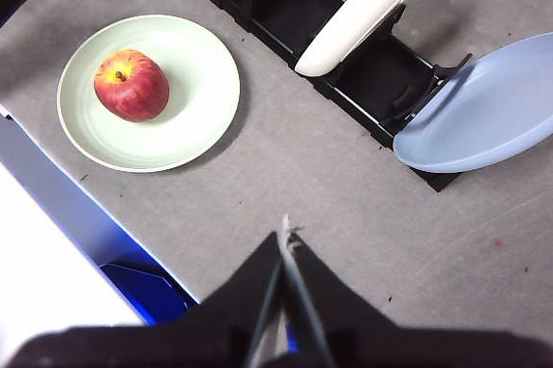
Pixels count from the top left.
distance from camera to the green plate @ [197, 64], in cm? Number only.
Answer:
52.6
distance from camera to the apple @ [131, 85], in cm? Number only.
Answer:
44.2
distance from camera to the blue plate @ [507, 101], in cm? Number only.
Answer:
43.2
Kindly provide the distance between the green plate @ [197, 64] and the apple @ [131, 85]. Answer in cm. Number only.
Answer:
10.6
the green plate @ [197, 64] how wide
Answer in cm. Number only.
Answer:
19.9
